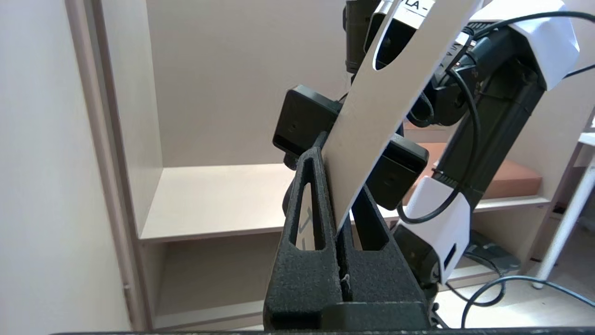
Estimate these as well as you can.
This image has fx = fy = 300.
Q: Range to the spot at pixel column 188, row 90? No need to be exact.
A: It's roughly 41 inches from the lens.
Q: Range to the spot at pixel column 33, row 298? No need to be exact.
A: It's roughly 13 inches from the lens.
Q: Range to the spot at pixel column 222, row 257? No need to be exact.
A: It's roughly 47 inches from the lens.
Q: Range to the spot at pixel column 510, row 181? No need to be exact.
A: It's roughly 43 inches from the lens.
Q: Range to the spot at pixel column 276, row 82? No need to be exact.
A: It's roughly 43 inches from the lens.
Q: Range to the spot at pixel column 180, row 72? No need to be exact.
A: It's roughly 40 inches from the lens.
